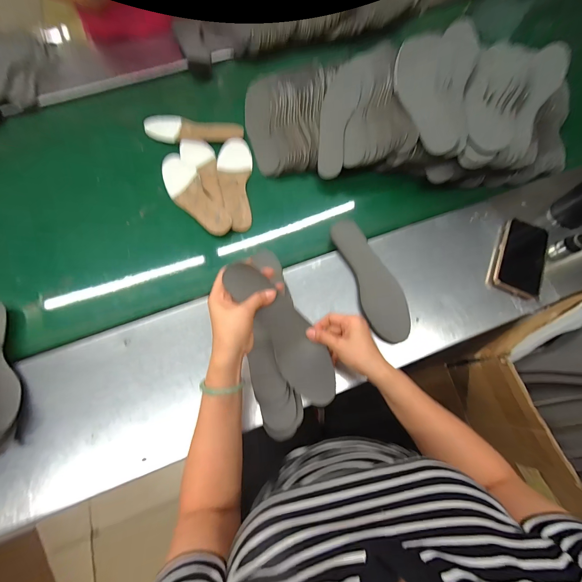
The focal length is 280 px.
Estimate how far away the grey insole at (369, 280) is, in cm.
52.9
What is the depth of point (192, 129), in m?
0.707
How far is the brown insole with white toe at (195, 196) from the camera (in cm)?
63.0
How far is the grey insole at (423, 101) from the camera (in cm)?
57.3
